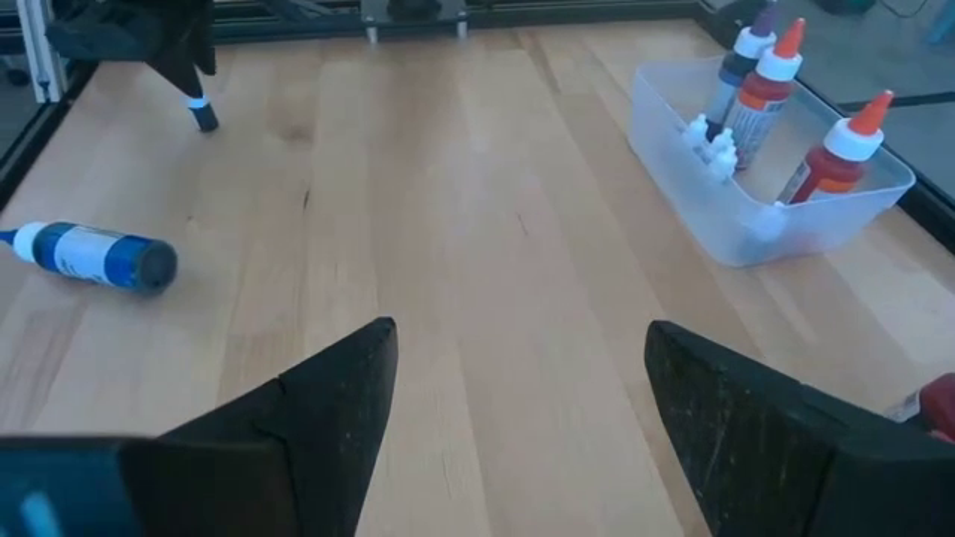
Question: If a spotlight crossed the photo starting at the left edge, would it light the bottle located at column 830, row 170 after or before lighting the centre?
Answer: after

Question: If the gripper slid straight sideways into the white cap located at column 854, row 146, which side of the white cap located at column 854, row 146, as the camera sees it, would take the hit, left or right?
Answer: left

